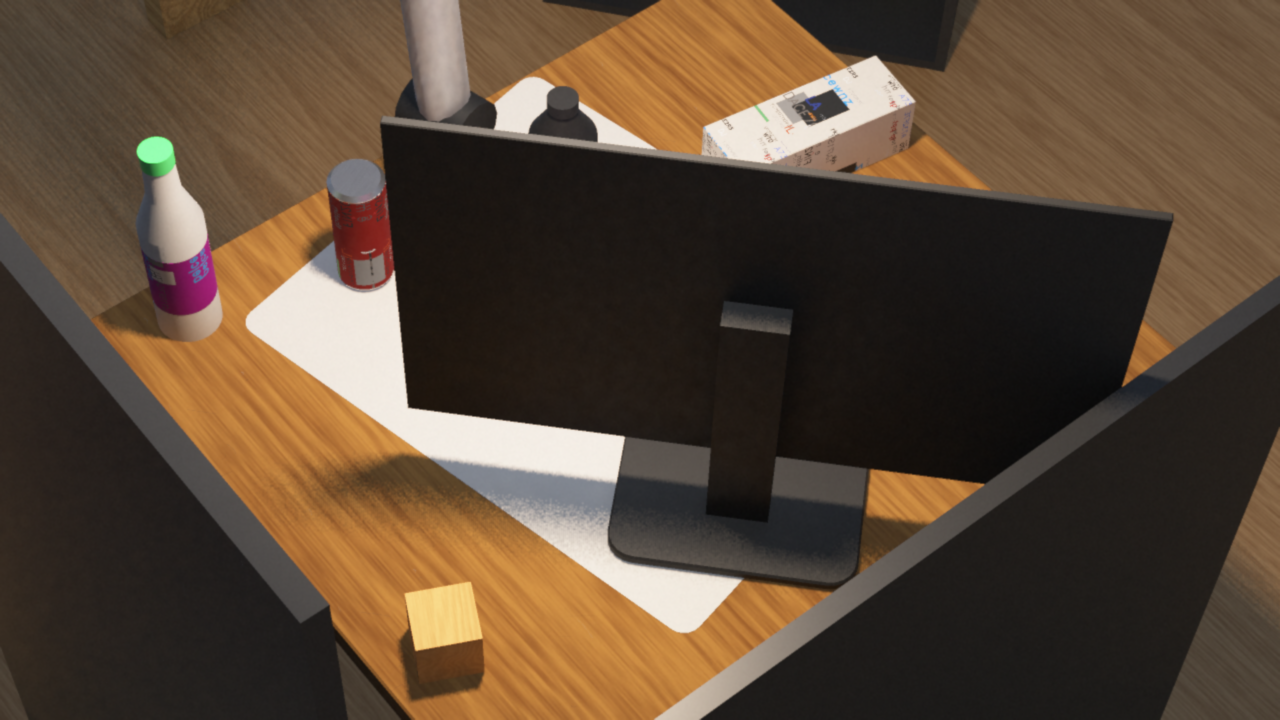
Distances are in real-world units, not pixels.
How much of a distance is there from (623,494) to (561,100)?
369mm

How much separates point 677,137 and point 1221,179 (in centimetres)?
135.6

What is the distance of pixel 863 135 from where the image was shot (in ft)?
7.547

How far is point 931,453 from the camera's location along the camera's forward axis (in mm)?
2005

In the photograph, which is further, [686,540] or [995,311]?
[686,540]

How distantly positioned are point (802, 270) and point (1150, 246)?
0.265 metres

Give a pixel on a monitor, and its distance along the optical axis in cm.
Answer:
[753,328], 186.5 cm

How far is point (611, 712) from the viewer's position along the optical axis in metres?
1.974

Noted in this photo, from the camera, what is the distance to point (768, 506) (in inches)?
80.98

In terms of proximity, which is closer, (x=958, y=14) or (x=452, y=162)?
(x=452, y=162)

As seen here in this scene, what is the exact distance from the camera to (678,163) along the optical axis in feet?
5.779

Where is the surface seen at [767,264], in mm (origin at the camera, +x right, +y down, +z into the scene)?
(99, -74, 1839)

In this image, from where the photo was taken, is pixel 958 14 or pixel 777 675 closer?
pixel 777 675

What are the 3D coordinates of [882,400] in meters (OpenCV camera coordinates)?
(0.200, 0.033, 1.956)

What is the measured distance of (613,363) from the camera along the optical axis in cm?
197.0

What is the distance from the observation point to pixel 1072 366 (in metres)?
1.884

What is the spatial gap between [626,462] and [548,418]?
103 millimetres

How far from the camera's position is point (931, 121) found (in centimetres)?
350.8

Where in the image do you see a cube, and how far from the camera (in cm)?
[445, 632], 195.2 cm
